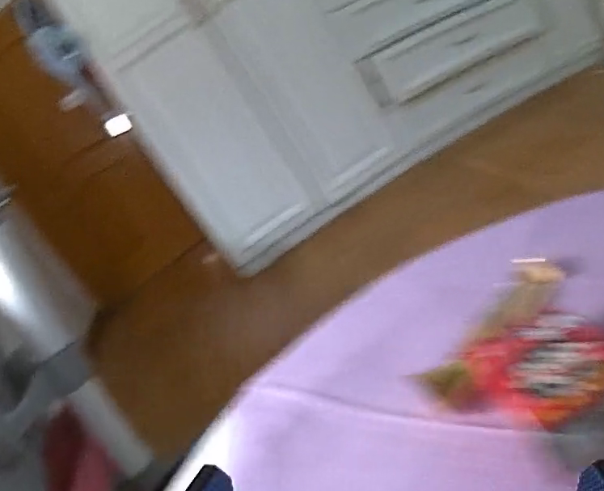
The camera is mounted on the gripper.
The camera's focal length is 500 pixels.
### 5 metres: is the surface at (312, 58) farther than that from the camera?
no

